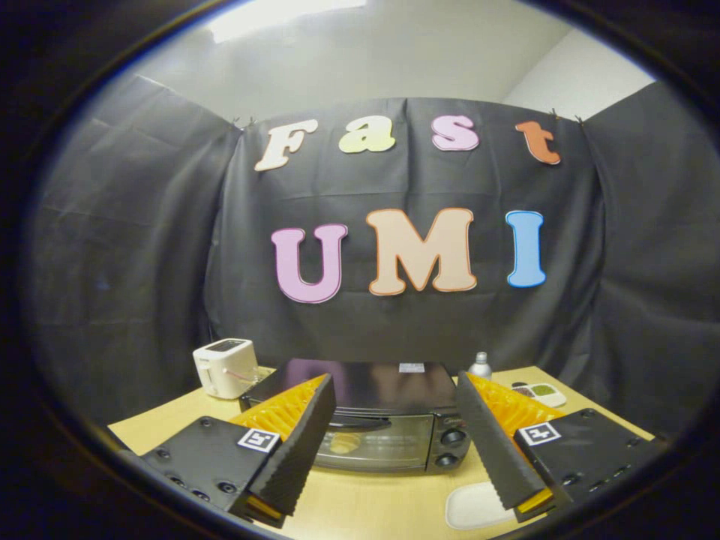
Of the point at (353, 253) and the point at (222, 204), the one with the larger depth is the point at (222, 204).
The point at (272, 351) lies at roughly 889 millimetres from the camera.
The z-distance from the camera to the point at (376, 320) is 794 millimetres.
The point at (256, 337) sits 905 millimetres from the camera.
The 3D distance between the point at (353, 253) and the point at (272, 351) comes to 546 millimetres.
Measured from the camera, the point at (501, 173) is 722 millimetres away.
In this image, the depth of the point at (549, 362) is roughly 663 millimetres.
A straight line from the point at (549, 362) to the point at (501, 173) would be 851 millimetres long.
